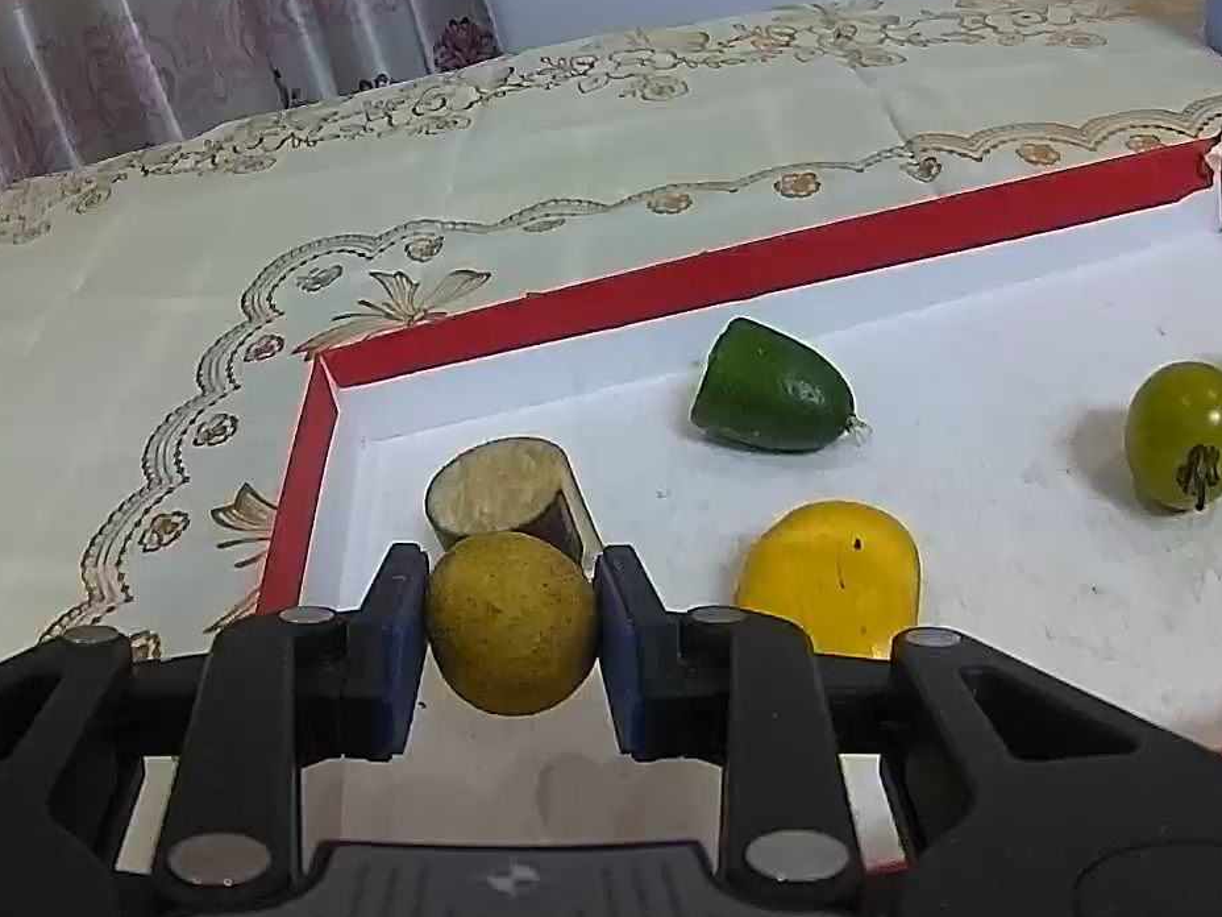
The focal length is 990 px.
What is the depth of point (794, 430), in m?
0.242
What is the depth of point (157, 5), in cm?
93.9
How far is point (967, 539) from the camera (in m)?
0.213
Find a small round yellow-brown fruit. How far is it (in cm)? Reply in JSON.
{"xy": [507, 611], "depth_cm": 12.4}
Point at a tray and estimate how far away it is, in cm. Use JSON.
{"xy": [990, 327], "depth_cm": 27.2}
